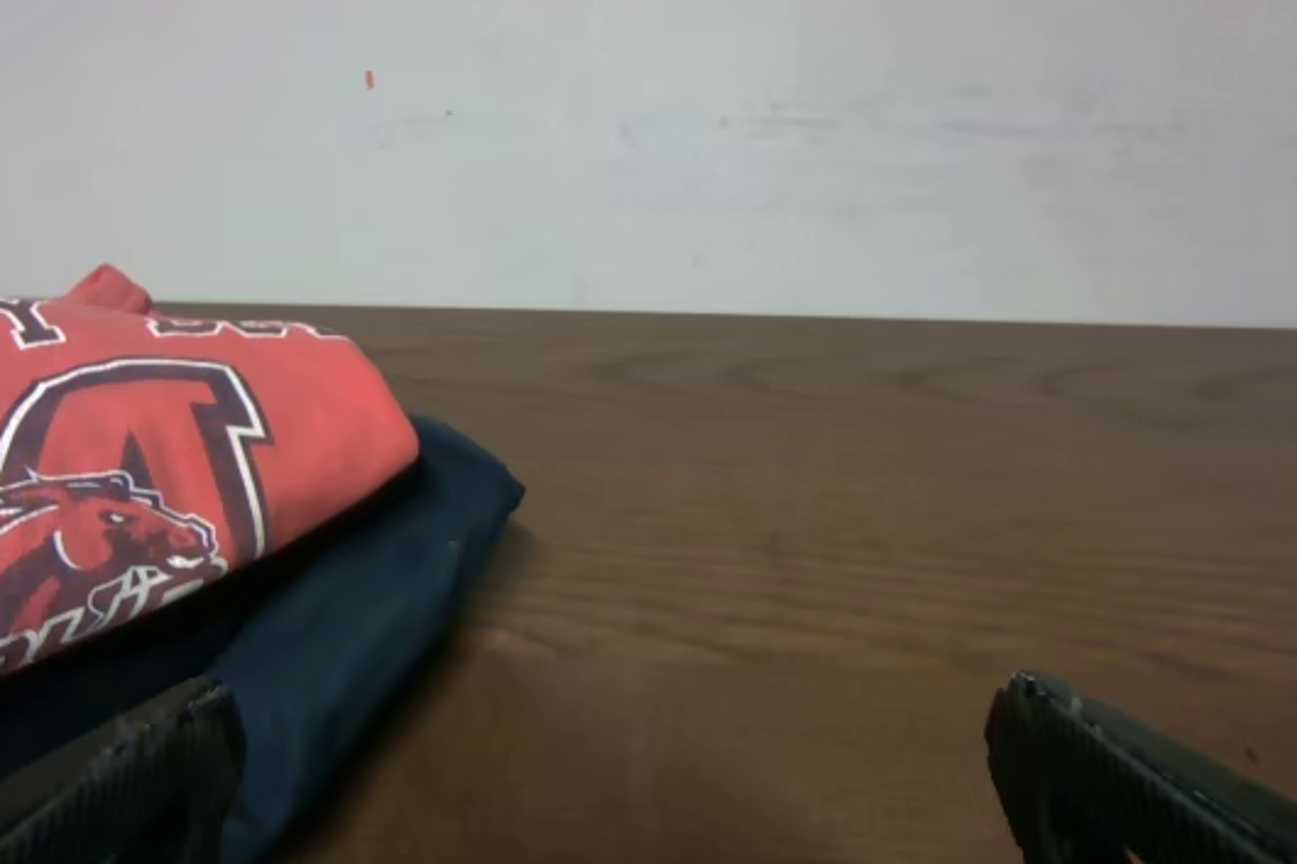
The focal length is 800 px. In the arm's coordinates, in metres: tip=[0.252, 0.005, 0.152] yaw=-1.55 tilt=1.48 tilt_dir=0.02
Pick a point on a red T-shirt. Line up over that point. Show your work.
Red T-shirt: pixel (52, 505)
Spot straight below the gripper: below the picture
Gap right in the picture ≈ -0.135 m
Gap up in the picture ≈ 0.089 m
Picture right, in the arm's axes = (cos(yaw), sin(yaw)) = (cos(-1.55), sin(-1.55)) = (0.021, -1.000)
Picture up, in the arm's axes = (-sin(yaw), cos(yaw)) = (1.000, 0.021)
Move = gap right * picture right + gap up * picture up = -0.135 * (0.021, -1.000) + 0.089 * (1.000, 0.021) = (0.086, 0.137) m
Goal = tip + move = (0.252, 0.005) + (0.086, 0.137) = (0.338, 0.142) m
Distance to move = sqrt(0.086^2 + 0.137^2) = 0.162 m
Lined up already (within 0.02 m)? 0.162 >= 0.02, so no
